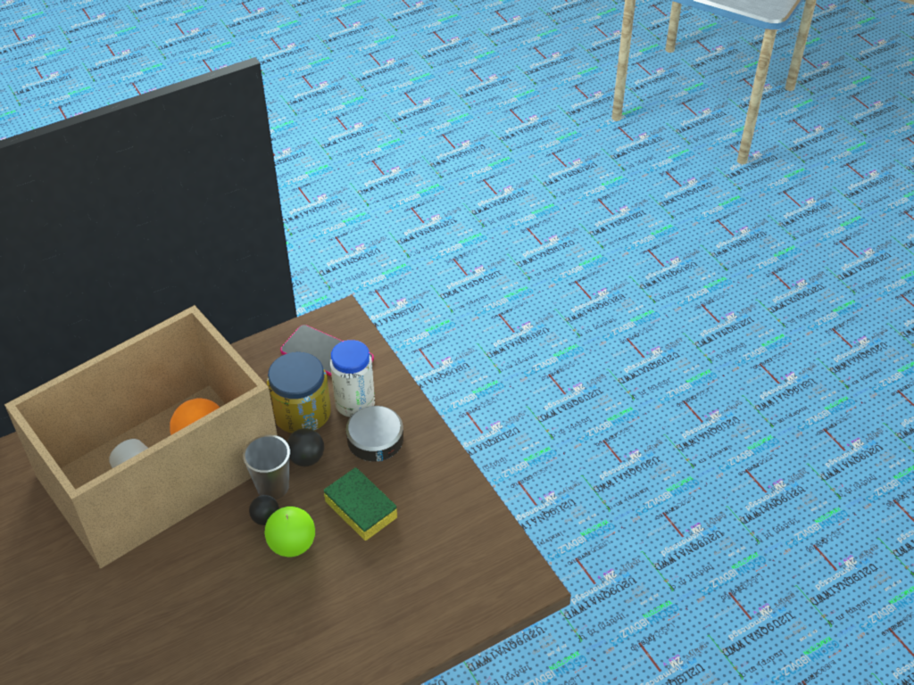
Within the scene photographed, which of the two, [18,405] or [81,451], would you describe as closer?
[18,405]

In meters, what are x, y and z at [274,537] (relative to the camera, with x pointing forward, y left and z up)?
(1.688, 0.250, -0.267)

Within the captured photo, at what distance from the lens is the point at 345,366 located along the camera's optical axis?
180.5 cm

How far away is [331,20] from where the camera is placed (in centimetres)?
384.7

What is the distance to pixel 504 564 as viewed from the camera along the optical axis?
1.720 metres

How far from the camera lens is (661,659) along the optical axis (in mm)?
2402

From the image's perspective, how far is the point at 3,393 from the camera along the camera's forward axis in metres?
2.251

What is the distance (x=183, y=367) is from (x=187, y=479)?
0.705ft

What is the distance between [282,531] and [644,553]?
3.587ft

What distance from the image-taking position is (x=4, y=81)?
3.640 m

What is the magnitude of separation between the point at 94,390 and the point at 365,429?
39.5cm

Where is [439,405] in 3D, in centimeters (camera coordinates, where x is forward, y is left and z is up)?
(282.4, 4.0, -14.4)

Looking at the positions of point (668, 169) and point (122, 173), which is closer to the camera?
point (122, 173)

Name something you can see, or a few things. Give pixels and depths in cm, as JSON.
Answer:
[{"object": "cup", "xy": [269, 465], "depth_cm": 180.3}]

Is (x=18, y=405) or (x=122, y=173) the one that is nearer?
(x=18, y=405)

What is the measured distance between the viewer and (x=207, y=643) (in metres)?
1.640

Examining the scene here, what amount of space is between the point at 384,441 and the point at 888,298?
171.8 centimetres

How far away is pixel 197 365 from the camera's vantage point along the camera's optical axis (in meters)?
1.885
